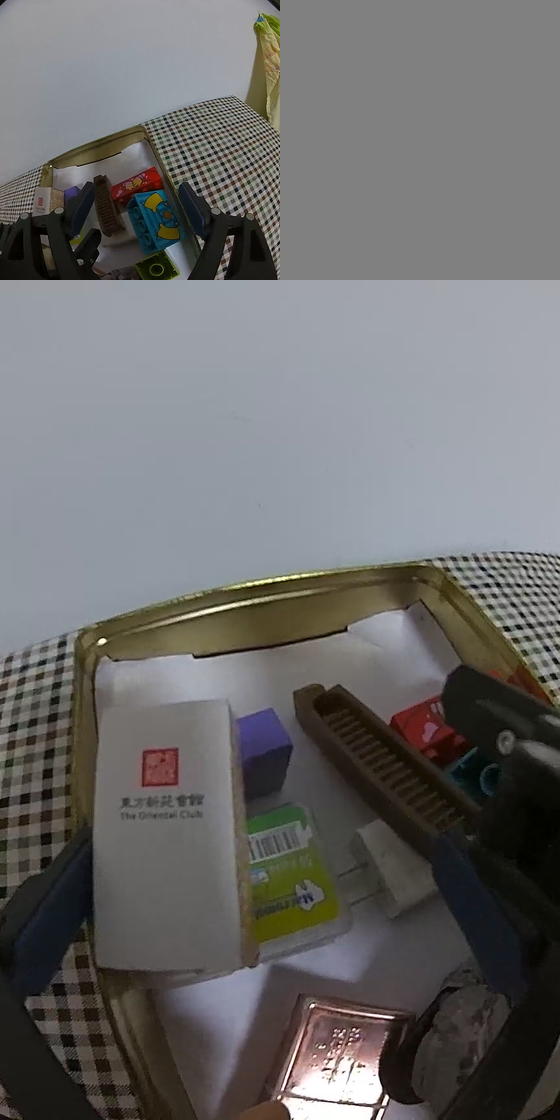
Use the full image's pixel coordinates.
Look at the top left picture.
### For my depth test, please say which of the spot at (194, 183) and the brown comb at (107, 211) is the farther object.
the spot at (194, 183)

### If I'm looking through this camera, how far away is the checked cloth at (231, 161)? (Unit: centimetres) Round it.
about 18 cm

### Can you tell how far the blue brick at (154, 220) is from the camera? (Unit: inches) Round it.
about 4 in

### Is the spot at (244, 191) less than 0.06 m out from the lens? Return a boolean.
false

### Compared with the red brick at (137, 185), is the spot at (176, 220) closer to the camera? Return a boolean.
true

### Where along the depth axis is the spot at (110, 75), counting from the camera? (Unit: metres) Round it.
about 0.21 m

